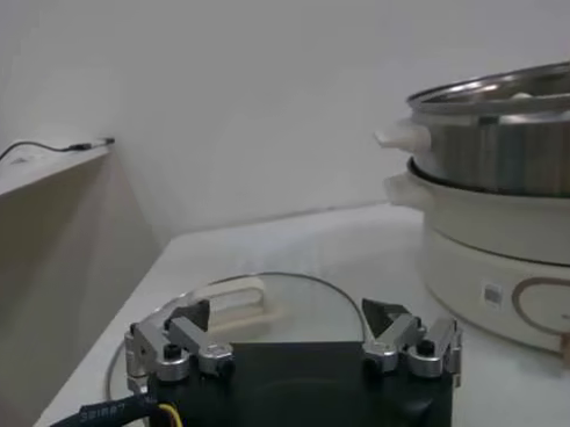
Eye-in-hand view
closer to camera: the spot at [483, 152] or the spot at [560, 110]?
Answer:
the spot at [560, 110]
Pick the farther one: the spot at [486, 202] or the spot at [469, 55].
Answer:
the spot at [469, 55]
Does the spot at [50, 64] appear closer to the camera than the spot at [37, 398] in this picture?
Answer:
yes
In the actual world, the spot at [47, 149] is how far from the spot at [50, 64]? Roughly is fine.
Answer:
17 cm
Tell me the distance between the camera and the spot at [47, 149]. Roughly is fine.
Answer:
68 cm
